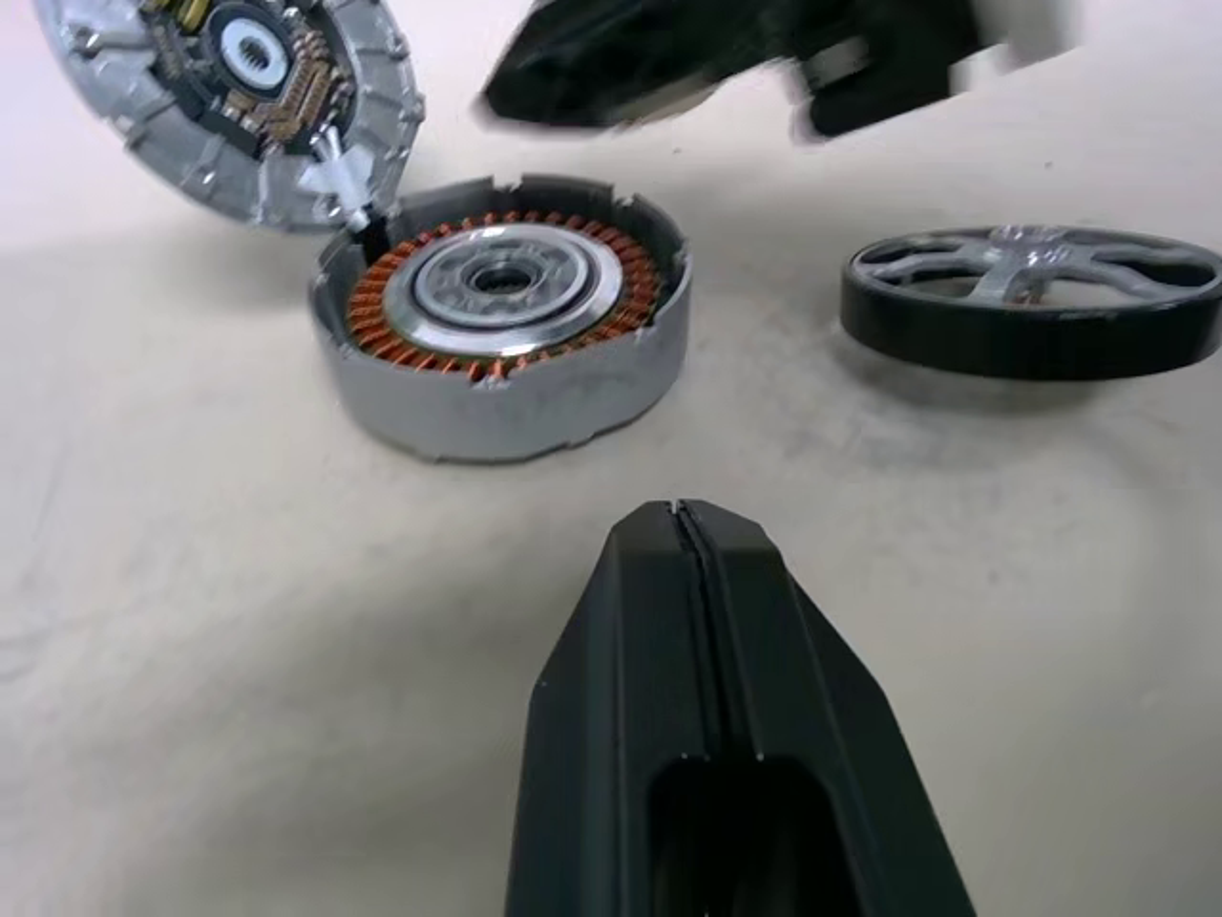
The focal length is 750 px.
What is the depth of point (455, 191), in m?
0.203
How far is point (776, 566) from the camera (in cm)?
7.4
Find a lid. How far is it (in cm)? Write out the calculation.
Pixel: (277, 109)
Opposite edges: (100, 115), (422, 115)
Span in pixels = 422 − 100 = 322 px
Real span ≈ 8.0 cm
Depth = focal length × real span / span in pixels = 750 × 8.0 / 322 = 18.6 cm
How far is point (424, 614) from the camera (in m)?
0.138
